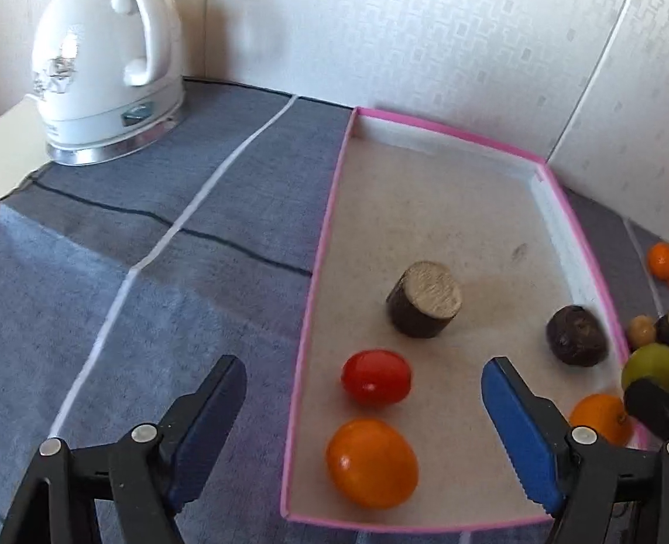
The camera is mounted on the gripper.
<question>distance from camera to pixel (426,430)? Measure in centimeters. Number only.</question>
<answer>15.4</answer>
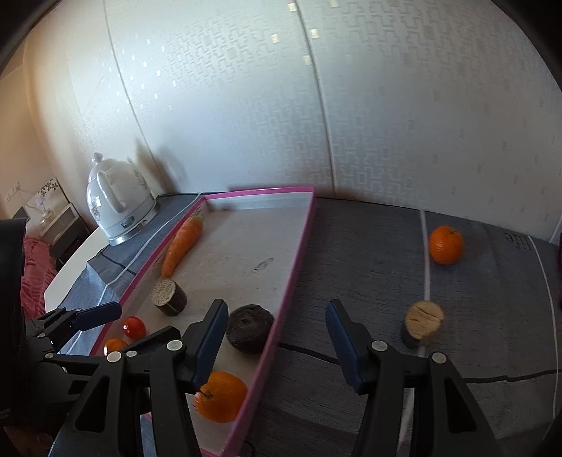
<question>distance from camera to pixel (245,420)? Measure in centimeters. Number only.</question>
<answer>10.7</answer>
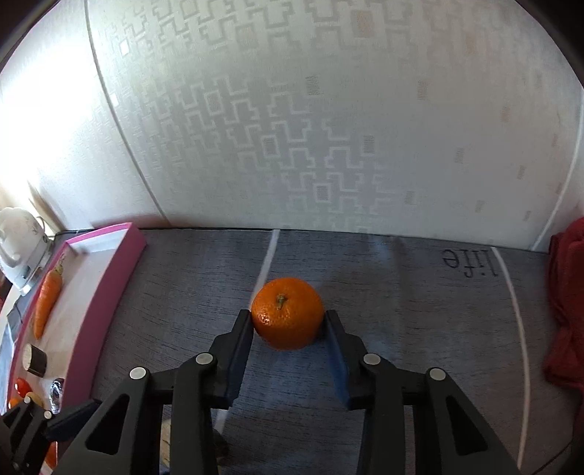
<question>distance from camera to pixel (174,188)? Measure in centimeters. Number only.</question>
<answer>17.6</answer>
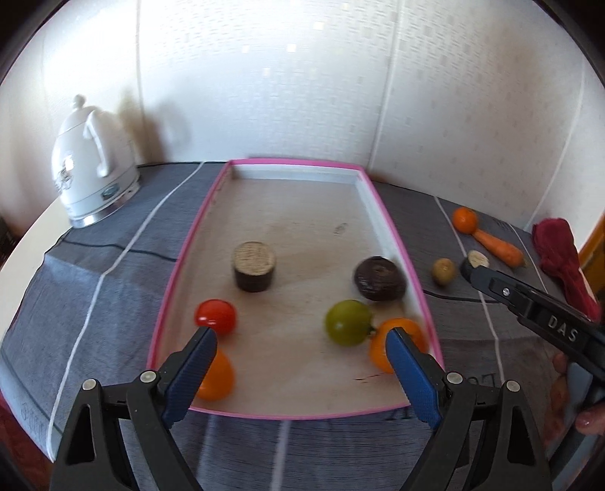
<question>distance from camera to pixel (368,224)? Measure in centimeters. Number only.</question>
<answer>25.8</answer>
